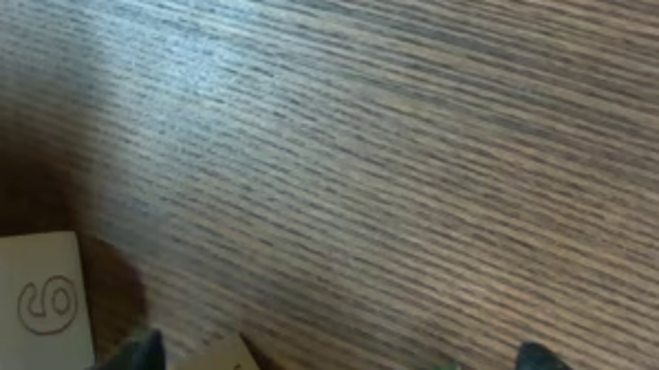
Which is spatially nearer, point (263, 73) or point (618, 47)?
point (618, 47)

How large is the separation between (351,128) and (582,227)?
4.7cm

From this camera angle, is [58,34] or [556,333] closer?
[556,333]

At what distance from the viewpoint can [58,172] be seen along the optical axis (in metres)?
0.166

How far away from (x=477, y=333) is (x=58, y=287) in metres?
0.087

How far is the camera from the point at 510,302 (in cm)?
13.4

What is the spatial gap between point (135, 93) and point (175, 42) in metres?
0.015

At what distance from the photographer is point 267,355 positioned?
149 mm

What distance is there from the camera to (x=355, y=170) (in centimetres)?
14.3

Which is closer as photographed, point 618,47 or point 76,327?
point 618,47

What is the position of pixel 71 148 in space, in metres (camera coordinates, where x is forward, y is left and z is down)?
(0.164, 0.059, -0.009)

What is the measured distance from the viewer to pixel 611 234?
0.128 metres

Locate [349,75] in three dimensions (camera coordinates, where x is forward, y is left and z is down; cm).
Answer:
(14.3, -0.4, -2.2)

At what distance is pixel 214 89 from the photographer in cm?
15.2

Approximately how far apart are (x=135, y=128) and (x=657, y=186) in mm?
107

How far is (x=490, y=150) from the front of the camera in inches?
5.29

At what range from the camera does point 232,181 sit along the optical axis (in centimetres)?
15.1

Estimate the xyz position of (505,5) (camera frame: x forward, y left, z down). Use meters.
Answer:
(0.133, -0.034, -0.034)

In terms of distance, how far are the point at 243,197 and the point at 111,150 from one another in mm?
34

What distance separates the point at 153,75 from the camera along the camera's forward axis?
0.516 feet
